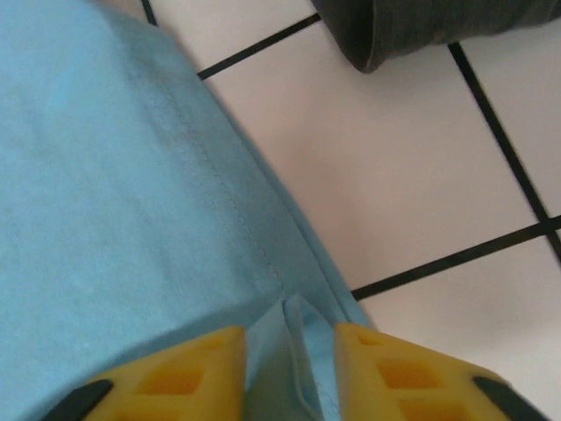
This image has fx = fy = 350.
Prompt: Can the camera see the hem right now? Answer yes or no.
Response: yes

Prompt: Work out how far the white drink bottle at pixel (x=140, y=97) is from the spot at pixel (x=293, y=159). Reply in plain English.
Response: I don't see any white drink bottle in this image.

Prompt: Tell me the distance from the viewpoint to the spot at pixel (x=371, y=182). Reply in plain English.
Response: About 0.122 metres from the camera.

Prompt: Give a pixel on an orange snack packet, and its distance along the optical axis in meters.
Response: The camera can't see the orange snack packet from here.

